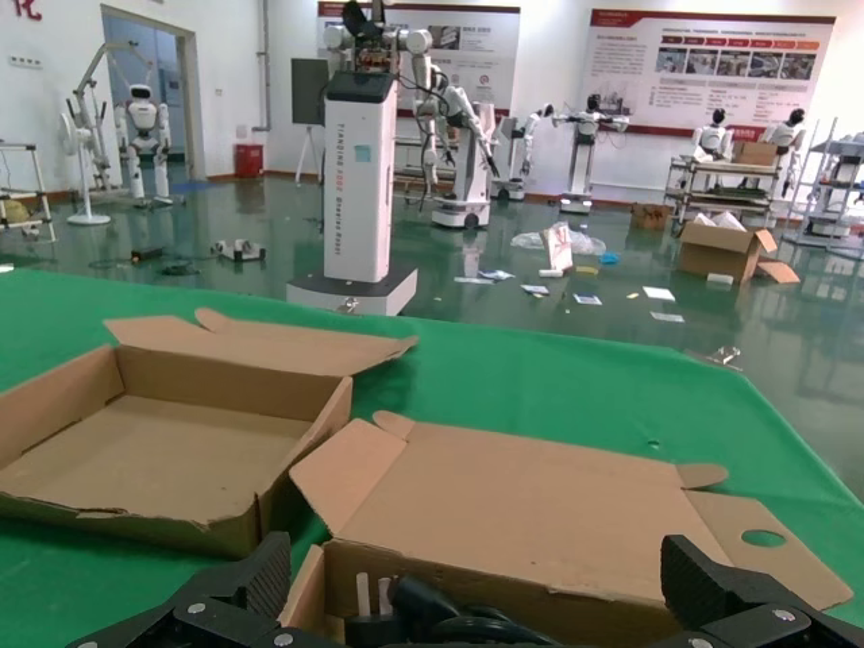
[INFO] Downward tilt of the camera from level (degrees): 20
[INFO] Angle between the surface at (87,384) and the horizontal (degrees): 79
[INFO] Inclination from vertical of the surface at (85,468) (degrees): 89
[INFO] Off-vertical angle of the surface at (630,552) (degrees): 80
